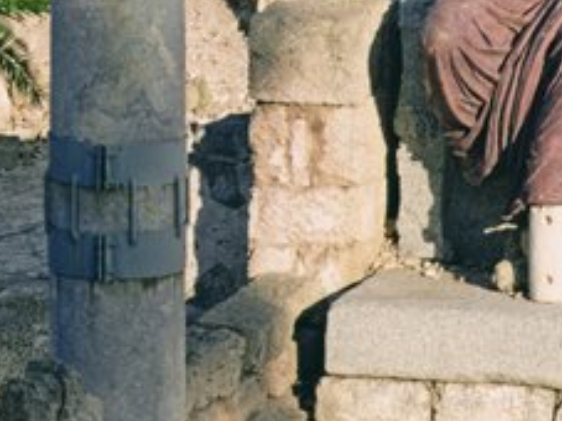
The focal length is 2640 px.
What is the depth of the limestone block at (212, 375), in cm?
789.1
